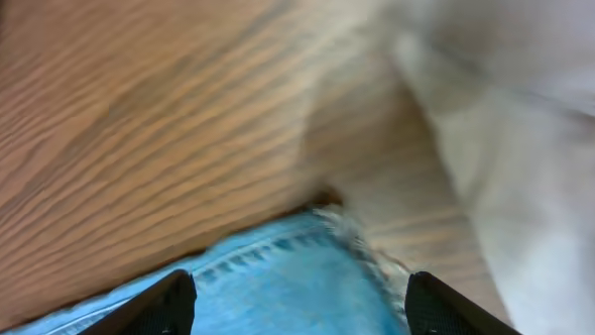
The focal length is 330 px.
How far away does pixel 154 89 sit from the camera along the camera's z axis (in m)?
0.174

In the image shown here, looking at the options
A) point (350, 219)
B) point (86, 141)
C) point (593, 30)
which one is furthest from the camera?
point (86, 141)

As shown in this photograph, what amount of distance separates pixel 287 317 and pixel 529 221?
0.147 meters

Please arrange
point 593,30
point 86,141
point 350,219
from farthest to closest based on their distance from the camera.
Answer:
1. point 86,141
2. point 350,219
3. point 593,30

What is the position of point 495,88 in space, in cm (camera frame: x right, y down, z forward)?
(8.0, -3.2, 13.1)

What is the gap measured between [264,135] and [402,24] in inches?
3.17

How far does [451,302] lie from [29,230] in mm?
299

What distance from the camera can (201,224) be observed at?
0.658 feet

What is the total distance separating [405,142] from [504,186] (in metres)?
0.047

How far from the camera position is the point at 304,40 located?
14.5cm

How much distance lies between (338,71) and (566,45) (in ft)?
0.280

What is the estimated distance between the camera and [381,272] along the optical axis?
17.8 centimetres

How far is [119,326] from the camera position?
6.1 centimetres

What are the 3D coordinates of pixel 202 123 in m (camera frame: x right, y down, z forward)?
(-0.050, -0.023, 0.174)

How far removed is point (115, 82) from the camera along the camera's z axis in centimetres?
17.9

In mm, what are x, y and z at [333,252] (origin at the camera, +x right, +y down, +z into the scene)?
(20, 47, 182)

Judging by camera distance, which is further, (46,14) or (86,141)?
(86,141)

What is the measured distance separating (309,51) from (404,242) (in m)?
0.105

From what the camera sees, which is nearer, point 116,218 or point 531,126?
point 531,126

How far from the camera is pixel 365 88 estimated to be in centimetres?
14.5

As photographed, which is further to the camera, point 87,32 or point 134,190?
point 134,190

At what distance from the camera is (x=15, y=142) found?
0.218m

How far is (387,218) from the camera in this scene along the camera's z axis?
16.5 cm
